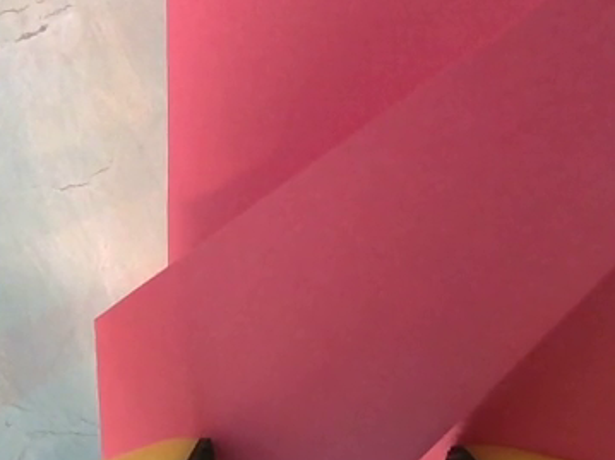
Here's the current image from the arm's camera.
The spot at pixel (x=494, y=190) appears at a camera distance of 67 millimetres.
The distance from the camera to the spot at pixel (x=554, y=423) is 77 millimetres.
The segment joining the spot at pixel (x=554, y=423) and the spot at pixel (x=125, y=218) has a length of 76 millimetres.
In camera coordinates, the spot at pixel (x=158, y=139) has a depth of 105 millimetres.
